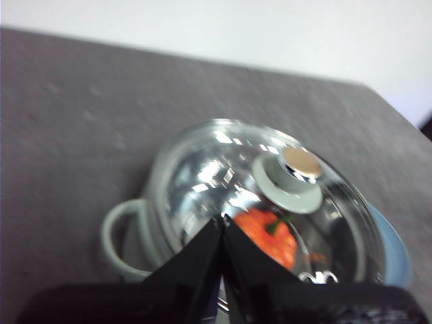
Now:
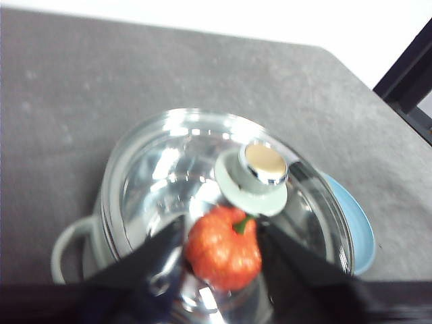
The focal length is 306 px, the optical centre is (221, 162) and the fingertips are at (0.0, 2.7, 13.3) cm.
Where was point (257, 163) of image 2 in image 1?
[295, 164]
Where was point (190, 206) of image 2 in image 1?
[225, 209]
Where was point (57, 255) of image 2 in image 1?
[108, 227]
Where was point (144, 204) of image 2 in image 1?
[183, 204]
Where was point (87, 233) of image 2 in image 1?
[134, 214]
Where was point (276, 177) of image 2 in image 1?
[311, 176]
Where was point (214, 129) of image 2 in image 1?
[253, 140]
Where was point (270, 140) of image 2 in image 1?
[307, 151]
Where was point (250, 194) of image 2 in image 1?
[285, 192]
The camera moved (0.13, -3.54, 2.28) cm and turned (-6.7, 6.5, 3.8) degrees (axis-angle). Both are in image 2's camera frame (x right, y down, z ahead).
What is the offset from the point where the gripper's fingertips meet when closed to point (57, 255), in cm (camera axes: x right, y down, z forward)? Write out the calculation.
In image 1: (108, 227)
Lens distortion: small
Corrected for the turn = (108, 227) rotated by (6.7, -6.5, -3.8) degrees = (73, 201)
Shift in y = 201 - 255 = -54 px
Pixels from centre = 201 - 162 = 39 px
Depth = (focal length * move down - pixels from centre * move ahead) / shift = (306 * (-3.54) - 39 * 2.28) / (-54) = (-1083.24 - 88.92) / (-54) = -1172.16 / (-54) = 21.7 cm
Right of the camera = (x - centre x) * depth / focal length = (57 - 221) * 21.7 / 306 = -11.6 cm
Down from the camera = (y - centre y) * depth / focal length = (255 - 162) * 21.7 / 306 = 6.6 cm
Offset = (right, down, depth) - fingertips = (-11.6, 6.6, 21.7) - (0.0, 2.7, 13.3) = (-11.6, 3.9, 8.4) cm
Would the fingertips close on that exact spot? no
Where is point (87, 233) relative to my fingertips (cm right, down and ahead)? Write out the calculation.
In image 1: (134, 214)
Lens distortion: small
Corrected for the turn = (134, 214) rotated by (6.7, -6.5, -3.8) degrees = (99, 186)
Shift in y = 186 - 233 = -47 px
Pixels from centre = 186 - 162 = 24 px
Depth = (focal length * move down - pixels from centre * move ahead) / shift = (306 * (-3.54) - 24 * 2.28) / (-47) = (-1083.24 - 54.72) / (-47) = -1137.96 / (-47) = 24.2 cm
Right of the camera = (x - centre x) * depth / focal length = (87 - 221) * 24.2 / 306 = -10.6 cm
Down from the camera = (y - centre y) * depth / focal length = (233 - 162) * 24.2 / 306 = 5.6 cm
Offset = (right, down, depth) - fingertips = (-10.6, 5.6, 24.2) - (0.0, 2.7, 13.3) = (-10.6, 2.9, 10.9) cm
Would the fingertips close on that exact spot? no
